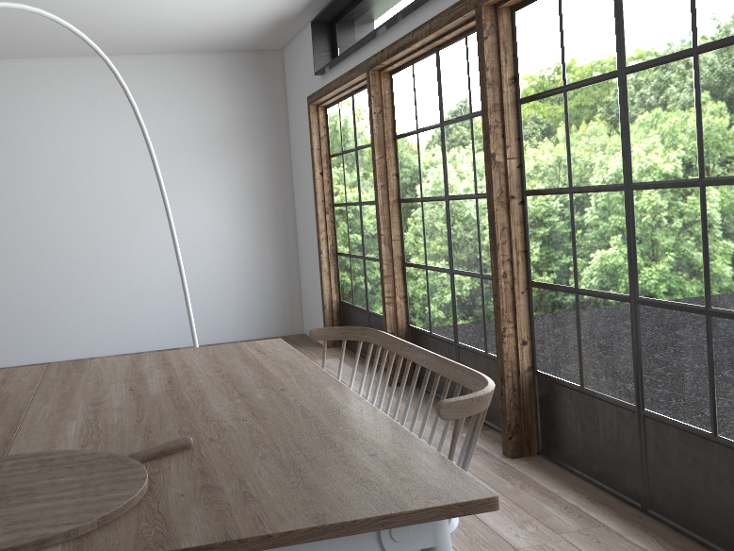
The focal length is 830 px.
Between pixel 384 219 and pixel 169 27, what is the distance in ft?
8.67

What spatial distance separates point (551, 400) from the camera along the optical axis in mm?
3977

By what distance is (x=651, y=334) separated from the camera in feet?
10.5

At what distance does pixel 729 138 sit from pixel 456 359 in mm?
2568

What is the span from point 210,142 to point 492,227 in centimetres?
460

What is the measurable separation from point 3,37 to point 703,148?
5.71 m

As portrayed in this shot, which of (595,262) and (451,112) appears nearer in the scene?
(595,262)

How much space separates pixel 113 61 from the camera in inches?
302

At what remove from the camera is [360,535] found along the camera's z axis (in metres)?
1.54

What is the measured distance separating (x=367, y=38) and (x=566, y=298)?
8.24 ft

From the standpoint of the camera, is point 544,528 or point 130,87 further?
point 130,87

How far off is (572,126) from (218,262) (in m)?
5.11

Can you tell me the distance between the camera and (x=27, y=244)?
298 inches

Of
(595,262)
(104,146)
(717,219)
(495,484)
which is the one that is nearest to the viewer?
(717,219)

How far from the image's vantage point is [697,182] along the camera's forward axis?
286 cm

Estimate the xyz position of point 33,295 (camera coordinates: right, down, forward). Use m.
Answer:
(-3.12, 0.19, 7.61)

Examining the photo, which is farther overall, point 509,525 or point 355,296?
point 355,296

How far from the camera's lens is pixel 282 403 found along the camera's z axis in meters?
2.33

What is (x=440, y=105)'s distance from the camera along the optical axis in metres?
4.88

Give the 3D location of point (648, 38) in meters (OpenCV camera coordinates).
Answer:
(1.00, -0.85, 3.03)

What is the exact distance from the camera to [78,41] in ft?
22.9

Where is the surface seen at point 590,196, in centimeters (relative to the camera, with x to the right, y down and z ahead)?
(91, -33, 349)

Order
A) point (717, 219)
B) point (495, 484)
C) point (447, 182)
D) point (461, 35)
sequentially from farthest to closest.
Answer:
1. point (447, 182)
2. point (461, 35)
3. point (495, 484)
4. point (717, 219)
